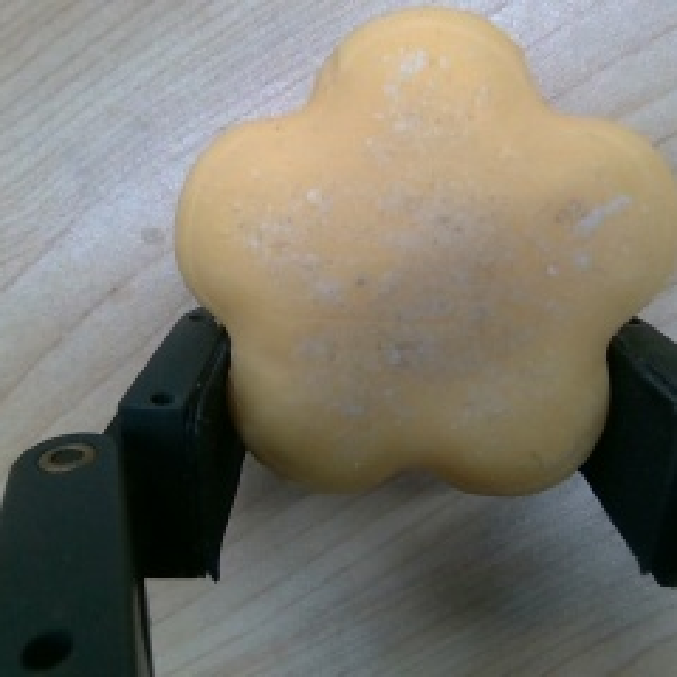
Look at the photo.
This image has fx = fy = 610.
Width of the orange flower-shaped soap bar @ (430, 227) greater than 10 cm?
No.
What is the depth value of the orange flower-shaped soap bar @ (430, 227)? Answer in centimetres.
6.3
